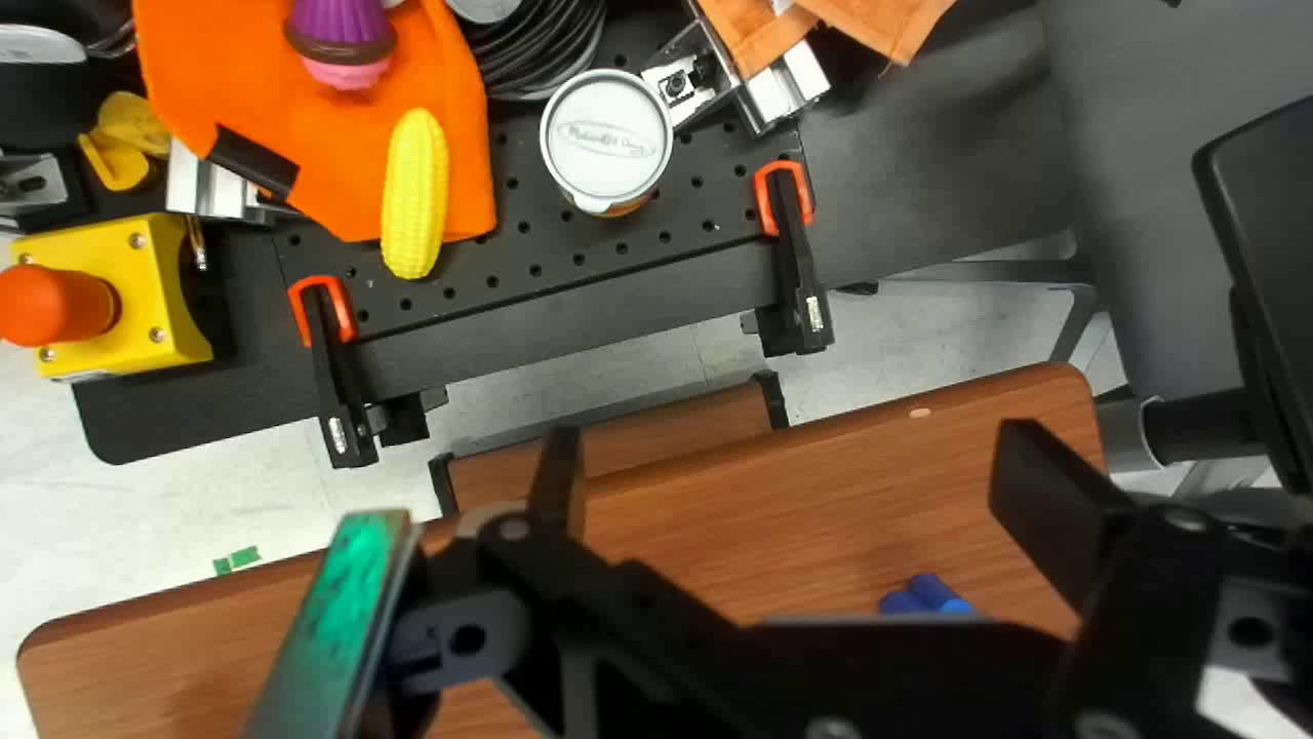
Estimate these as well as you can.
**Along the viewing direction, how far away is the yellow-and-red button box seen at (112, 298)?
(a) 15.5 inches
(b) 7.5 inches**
a

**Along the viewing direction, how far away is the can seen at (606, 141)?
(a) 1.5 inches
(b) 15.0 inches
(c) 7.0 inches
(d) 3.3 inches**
b

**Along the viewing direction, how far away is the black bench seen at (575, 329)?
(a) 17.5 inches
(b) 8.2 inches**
a

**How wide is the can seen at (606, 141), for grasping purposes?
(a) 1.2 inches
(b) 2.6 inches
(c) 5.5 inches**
b

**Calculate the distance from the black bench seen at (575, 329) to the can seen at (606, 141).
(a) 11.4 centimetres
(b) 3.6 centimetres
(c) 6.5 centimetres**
a

